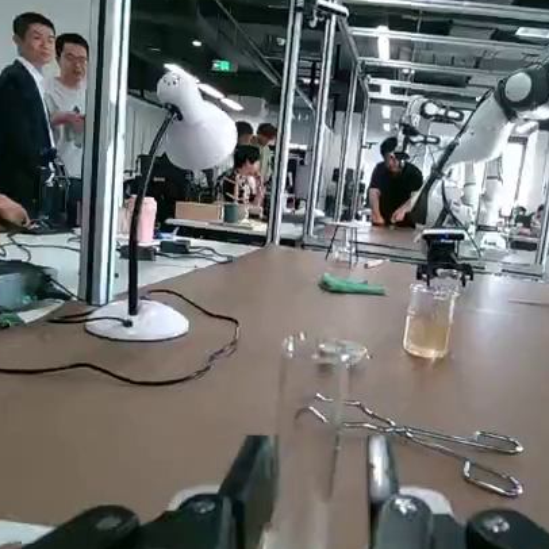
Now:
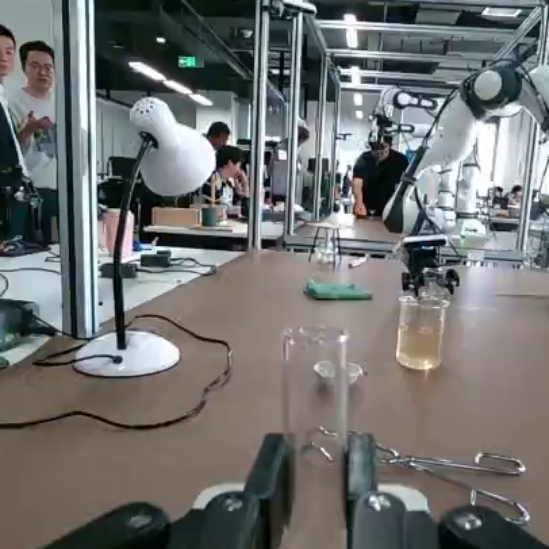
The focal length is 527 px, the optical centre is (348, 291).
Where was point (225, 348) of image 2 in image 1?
[234, 324]
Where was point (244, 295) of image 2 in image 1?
[258, 282]
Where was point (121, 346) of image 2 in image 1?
[132, 312]
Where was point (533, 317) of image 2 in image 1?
[546, 322]
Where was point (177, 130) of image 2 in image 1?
[203, 106]
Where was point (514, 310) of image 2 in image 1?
[528, 315]
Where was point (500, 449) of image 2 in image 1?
[499, 430]
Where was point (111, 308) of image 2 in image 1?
[126, 280]
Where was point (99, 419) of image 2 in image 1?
[105, 372]
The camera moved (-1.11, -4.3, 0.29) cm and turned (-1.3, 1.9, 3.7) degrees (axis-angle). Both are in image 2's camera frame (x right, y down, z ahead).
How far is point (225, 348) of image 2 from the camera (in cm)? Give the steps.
Match in image 1: (234, 324)
Lens distortion: small
Without the rotation = (234, 324) rotated by (1.3, -1.9, -3.7) degrees = (218, 320)
Shift in y = 320 − 348 = -28 px
Pixels from centre = 320 − 291 = 29 px
Depth = (focal length × move down − pixels from centre × move ahead) ÷ shift = (527 × (-4.3) − 29 × 0.29) ÷ (-28) = (-2266.1 − 8.41) ÷ (-28) = -2274.51 ÷ (-28) = 81.2 cm
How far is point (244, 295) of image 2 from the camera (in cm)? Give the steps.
Match in image 1: (258, 282)
Lens distortion: small
Without the rotation = (258, 282) rotated by (1.3, -1.9, -3.7) degrees = (239, 276)
Shift in y = 276 − 295 = -19 px
Pixels from centre = 276 − 291 = -15 px
Depth = (focal length × move down − pixels from centre × move ahead) ÷ shift = (527 × (-4.3) − (-15) × 0.29) ÷ (-19) = (-2266.1 − (-4.35)) ÷ (-19) = -2261.75 ÷ (-19) = 119.0 cm
